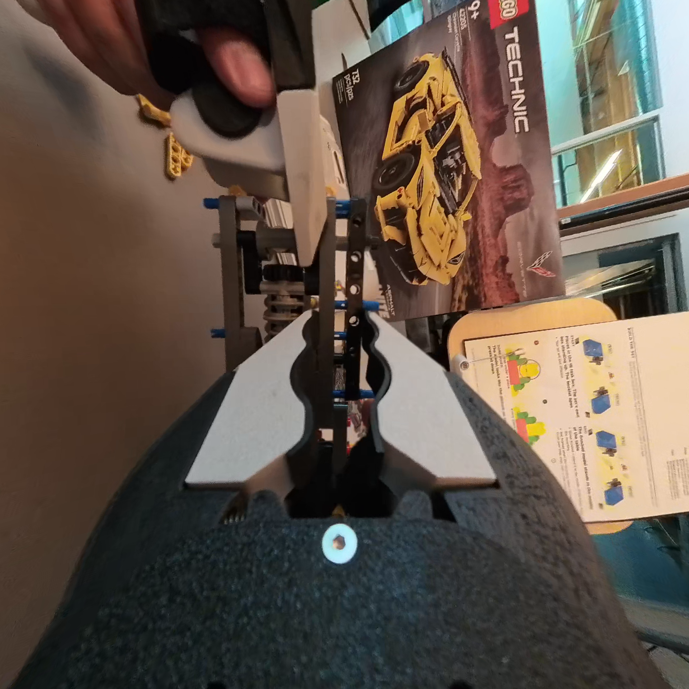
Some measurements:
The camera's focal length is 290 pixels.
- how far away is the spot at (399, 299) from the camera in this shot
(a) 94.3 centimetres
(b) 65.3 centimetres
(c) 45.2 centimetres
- (c)
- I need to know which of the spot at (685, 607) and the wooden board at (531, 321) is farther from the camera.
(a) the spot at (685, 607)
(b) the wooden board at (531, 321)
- (a)
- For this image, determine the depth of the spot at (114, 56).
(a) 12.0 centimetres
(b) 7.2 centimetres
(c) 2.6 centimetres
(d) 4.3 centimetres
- (a)
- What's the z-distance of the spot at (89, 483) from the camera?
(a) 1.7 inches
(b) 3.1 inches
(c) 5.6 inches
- (c)
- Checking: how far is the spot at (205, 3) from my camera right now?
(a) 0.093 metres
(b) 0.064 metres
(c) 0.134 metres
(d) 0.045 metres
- (a)
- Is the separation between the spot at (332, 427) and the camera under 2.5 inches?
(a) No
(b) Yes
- (a)
